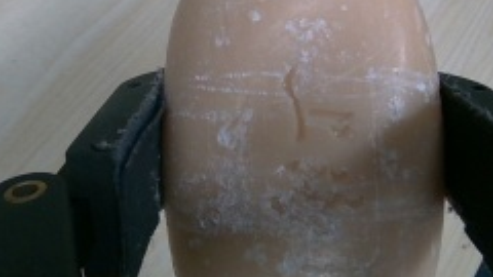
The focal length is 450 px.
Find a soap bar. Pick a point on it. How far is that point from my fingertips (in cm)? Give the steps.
Where the fingertips would meet: pixel (299, 105), depth: about 11.4 cm
Soap bar: pixel (300, 138), depth: about 8.0 cm
Forward = object depth - fingertip depth = 8.0 - 11.4 = -3.4 cm
Right of the fingertips: about -0.2 cm
Down from the fingertips: about 0.4 cm
Straight-line distance = sqrt(forward^2 + right^2 + down^2) = sqrt((-3.4)^2 + (-0.2)^2 + 0.4^2) = 3.4 cm
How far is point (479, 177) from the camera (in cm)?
8.1
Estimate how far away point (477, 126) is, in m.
0.08
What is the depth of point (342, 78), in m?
0.08
